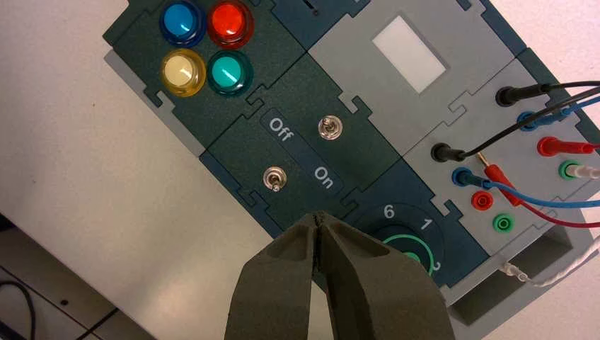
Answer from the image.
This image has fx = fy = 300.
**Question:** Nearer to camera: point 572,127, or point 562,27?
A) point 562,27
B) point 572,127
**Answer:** B)

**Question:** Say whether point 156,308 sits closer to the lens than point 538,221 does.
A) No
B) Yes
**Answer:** A)

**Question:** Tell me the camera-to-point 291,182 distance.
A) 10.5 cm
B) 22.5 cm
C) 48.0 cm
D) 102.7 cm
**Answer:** B)

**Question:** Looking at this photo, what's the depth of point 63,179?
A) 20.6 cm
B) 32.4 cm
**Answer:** B)

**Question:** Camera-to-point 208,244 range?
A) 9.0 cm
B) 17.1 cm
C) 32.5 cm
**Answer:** C)

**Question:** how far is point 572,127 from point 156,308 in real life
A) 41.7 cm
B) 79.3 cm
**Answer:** A)

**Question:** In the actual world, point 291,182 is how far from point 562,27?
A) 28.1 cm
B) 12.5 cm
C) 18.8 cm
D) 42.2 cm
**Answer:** A)

